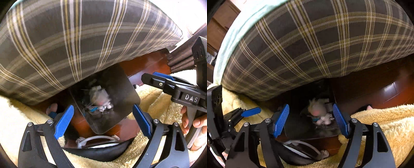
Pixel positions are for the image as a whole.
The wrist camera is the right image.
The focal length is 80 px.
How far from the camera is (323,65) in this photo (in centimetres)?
12.3

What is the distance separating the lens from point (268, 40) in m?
0.070

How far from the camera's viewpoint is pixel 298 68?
11.9 cm

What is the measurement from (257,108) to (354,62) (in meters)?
0.249

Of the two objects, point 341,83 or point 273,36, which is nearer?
point 273,36

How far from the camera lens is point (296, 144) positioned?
0.354 metres

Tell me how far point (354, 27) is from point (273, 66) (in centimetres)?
11.9

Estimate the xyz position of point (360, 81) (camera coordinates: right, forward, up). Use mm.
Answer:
(256, 349, 17)

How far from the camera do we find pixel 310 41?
0.080m

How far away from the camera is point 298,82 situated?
163 millimetres

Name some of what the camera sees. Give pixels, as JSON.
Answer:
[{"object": "plush toy", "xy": [319, 112]}]

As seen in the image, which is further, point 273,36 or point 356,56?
point 356,56

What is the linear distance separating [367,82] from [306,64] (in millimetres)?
374

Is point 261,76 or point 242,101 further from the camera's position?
point 242,101

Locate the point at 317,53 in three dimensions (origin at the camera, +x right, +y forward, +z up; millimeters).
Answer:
(10, 99, 41)

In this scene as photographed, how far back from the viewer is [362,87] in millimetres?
341

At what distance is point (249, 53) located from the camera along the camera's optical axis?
7.7 cm

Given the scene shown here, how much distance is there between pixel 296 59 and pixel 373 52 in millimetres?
133
